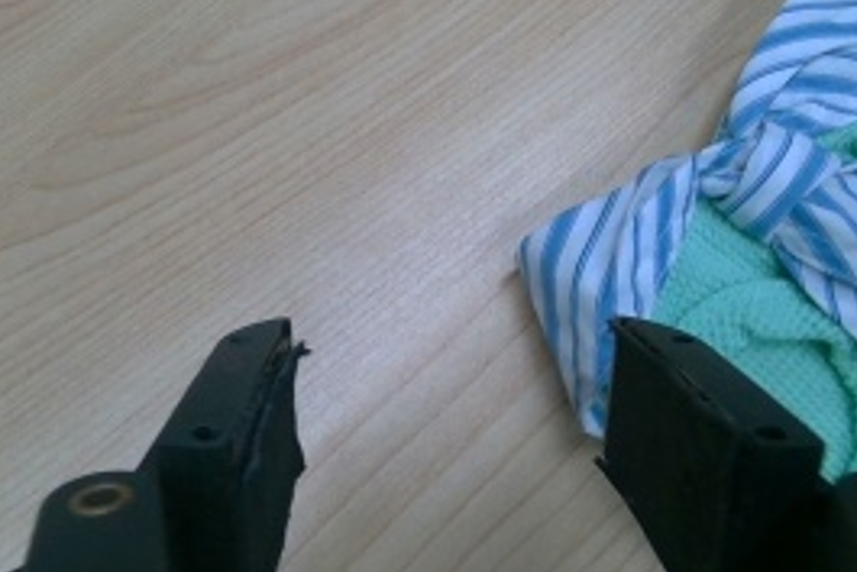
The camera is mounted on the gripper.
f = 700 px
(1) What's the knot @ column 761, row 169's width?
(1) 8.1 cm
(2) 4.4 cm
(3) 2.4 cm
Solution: 3
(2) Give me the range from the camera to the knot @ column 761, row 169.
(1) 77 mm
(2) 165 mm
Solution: 2
